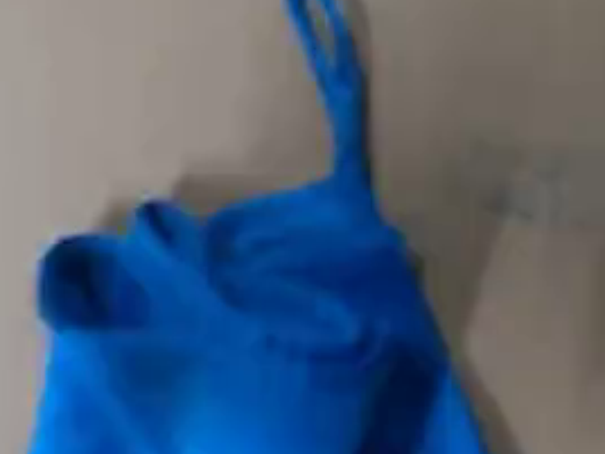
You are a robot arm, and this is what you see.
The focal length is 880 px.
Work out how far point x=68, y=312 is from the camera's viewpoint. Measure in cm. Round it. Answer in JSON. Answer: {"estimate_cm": 18}
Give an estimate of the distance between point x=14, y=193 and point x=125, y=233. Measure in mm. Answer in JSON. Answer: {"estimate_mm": 27}
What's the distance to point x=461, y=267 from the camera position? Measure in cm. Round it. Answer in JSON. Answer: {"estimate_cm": 21}
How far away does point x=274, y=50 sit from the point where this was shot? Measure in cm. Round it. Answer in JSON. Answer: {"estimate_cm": 19}
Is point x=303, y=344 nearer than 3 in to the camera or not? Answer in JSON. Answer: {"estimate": false}
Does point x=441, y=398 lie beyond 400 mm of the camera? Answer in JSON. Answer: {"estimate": false}
